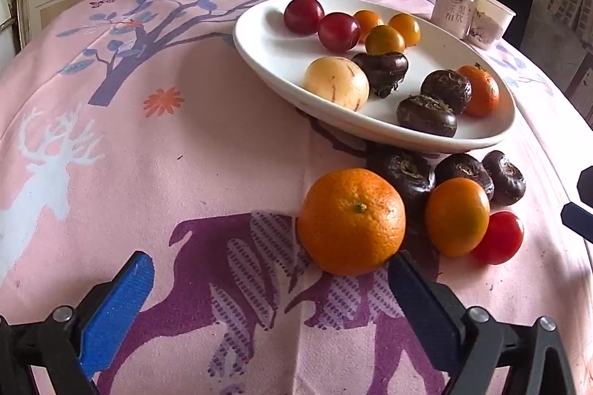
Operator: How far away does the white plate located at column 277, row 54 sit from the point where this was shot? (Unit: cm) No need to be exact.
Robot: Approximately 23cm.
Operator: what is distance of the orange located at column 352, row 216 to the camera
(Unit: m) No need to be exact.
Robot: Estimated at 0.10m.
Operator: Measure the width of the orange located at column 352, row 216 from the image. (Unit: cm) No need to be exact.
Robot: Maybe 4cm.
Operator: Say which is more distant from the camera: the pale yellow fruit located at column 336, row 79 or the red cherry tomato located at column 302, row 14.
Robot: The red cherry tomato lies farther out.
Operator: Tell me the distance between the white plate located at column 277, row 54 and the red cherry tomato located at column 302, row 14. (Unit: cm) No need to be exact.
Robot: It's about 6cm.
